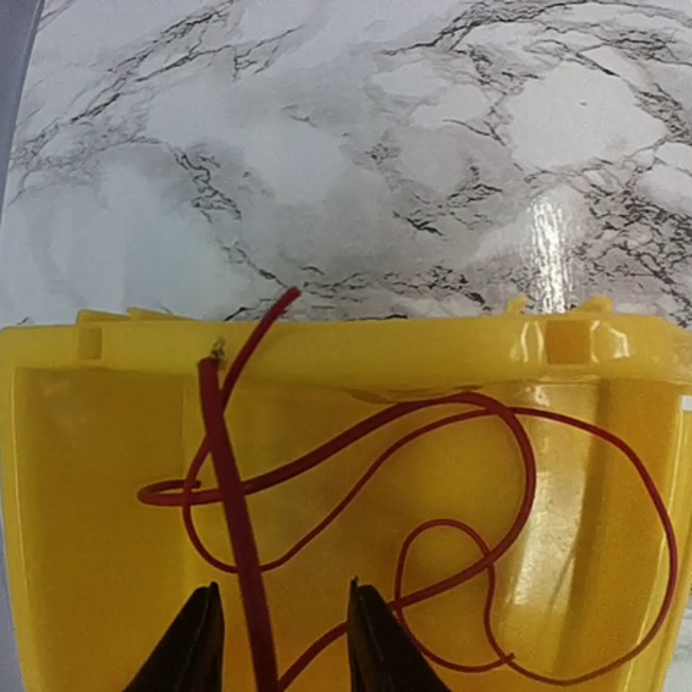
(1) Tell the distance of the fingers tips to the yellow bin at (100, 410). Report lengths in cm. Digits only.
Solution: 7.2
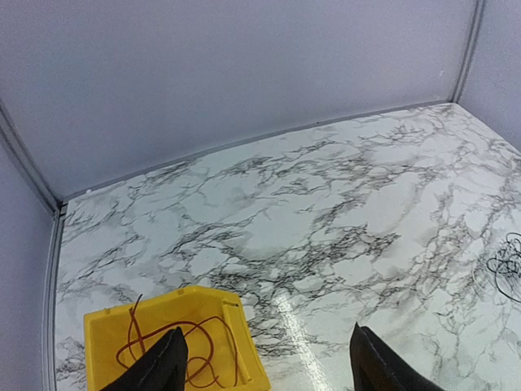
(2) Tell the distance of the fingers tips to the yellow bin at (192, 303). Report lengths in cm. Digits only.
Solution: 20.9
